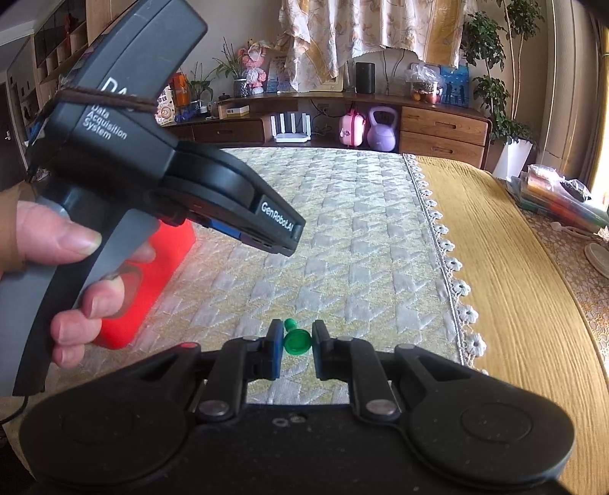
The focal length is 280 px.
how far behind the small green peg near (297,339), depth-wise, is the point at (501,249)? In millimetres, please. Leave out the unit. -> 167
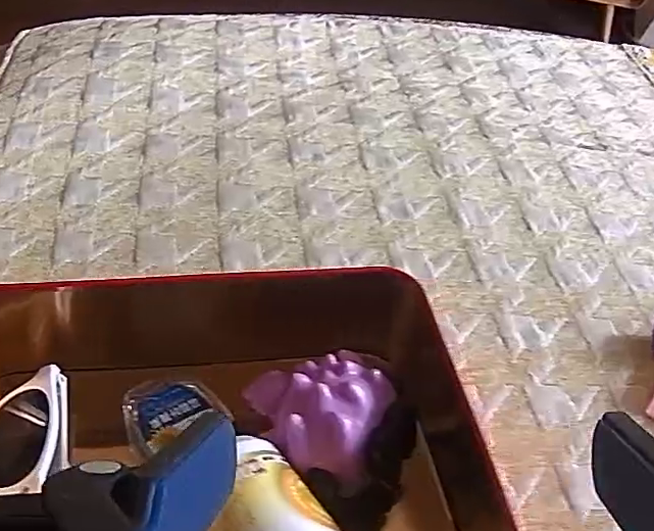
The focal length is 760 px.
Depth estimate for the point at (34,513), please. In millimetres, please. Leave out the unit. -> 88
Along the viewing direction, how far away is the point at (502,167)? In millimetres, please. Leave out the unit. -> 469
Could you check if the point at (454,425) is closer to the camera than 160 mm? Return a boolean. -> False
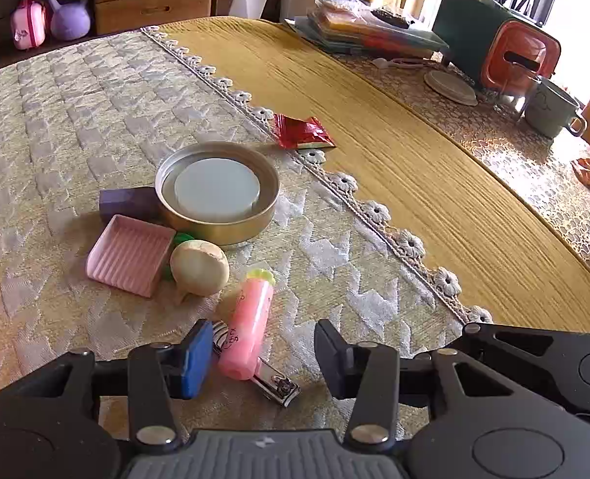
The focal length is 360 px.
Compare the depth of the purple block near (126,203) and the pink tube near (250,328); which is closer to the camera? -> pink tube
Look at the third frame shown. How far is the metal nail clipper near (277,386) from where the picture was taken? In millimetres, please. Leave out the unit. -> 162
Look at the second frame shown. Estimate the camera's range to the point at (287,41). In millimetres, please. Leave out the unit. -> 547
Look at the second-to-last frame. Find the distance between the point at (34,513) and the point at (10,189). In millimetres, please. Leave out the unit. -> 354
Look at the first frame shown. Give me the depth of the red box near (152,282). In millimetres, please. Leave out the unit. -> 251
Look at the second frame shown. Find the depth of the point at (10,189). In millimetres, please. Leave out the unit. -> 404
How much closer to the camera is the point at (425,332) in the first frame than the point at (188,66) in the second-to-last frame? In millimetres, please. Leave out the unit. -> 289
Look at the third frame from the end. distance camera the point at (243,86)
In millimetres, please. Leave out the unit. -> 1628
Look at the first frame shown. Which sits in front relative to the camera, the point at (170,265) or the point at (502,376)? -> point at (502,376)
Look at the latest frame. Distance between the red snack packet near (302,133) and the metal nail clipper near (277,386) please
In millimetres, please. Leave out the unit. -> 189
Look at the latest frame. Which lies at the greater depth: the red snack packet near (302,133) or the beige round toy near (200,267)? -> red snack packet
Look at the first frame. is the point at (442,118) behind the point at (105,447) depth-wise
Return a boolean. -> True
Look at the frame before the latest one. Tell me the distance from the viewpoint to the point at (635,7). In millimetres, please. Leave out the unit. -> 1624
